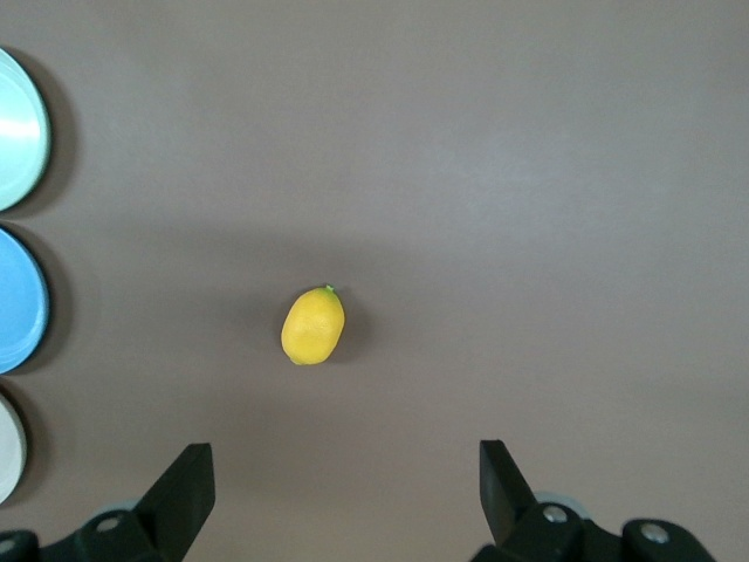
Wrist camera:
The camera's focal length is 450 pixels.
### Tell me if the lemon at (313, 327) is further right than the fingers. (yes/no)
No

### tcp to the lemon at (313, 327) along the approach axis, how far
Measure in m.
Looking down the gripper's axis, the fingertips are behind the lemon at (313, 327) by 0.31 metres.

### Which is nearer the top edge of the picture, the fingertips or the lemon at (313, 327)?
The lemon at (313, 327) is closer to the top edge than the fingertips.

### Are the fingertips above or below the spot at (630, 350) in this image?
In the image, the fingertips are below the spot at (630, 350).

